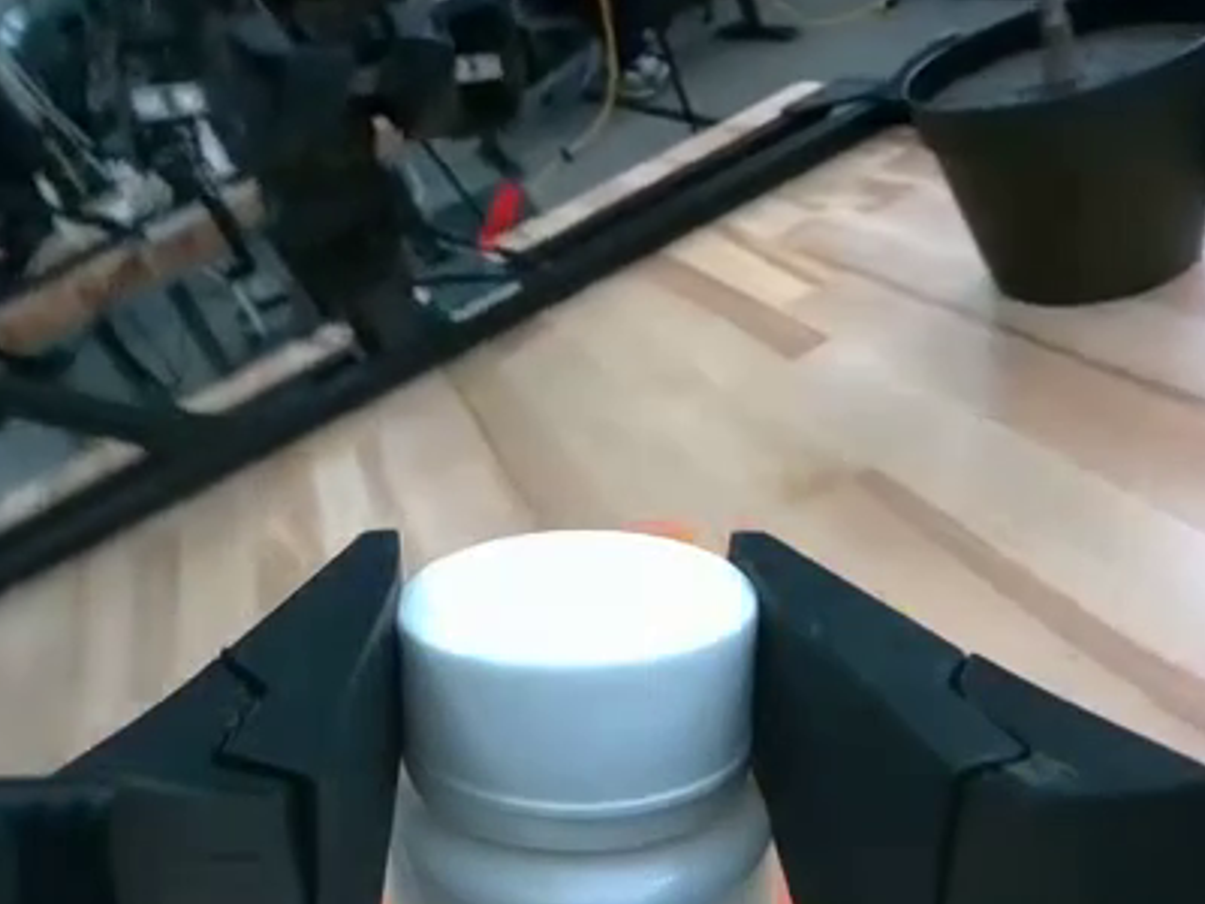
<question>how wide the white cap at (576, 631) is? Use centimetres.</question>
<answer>My estimate is 3.2 cm.</answer>
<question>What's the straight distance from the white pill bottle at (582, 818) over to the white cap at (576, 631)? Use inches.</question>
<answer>roughly 0.6 in</answer>
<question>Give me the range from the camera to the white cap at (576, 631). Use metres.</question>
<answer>Its depth is about 0.089 m.</answer>
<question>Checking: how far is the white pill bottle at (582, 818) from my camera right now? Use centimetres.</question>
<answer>Roughly 8.5 cm.</answer>
